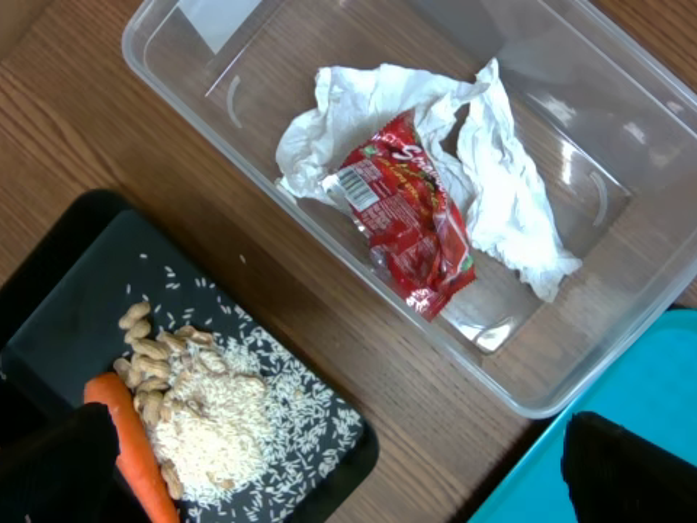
<question>Is the gripper more to the left than the red wrapper at [386, 179] is? Yes or no?</question>
<answer>yes</answer>
<question>How far left or right of the fingertips is the black tray at [54, 298], in cm? Round it.</question>
<answer>22 left</answer>
<question>Quick one: lateral offset from the jaws to the carrot at [105, 390], in cm? Round it.</question>
<answer>17 left</answer>
<question>am i left of the white napkin at [492, 182]
Yes or no?</question>
<answer>yes</answer>
<question>Does the teal tray at [696, 390] appear on the left or right relative to the tool tip?</question>
<answer>right</answer>
